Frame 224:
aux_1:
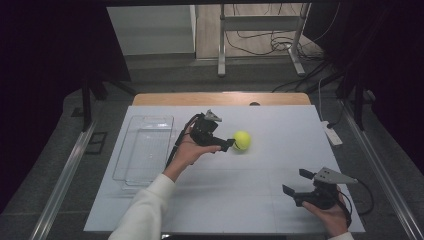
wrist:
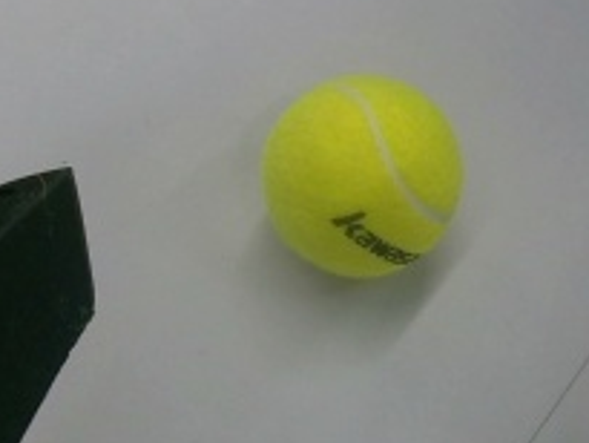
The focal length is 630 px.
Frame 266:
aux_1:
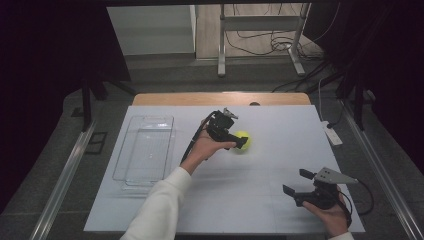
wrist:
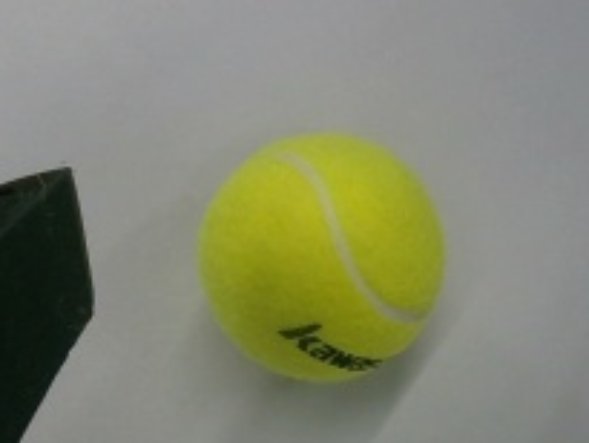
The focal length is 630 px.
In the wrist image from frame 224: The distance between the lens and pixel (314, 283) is 22 cm.
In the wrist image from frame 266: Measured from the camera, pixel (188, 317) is 19 cm away.
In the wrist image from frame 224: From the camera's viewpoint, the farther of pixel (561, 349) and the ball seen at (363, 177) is pixel (561, 349).
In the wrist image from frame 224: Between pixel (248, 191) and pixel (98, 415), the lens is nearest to pixel (98, 415).
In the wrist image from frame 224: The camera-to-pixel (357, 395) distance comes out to 20 cm.
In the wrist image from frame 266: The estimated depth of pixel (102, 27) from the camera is 25 cm.
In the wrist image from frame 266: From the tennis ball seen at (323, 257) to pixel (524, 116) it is 14 cm.
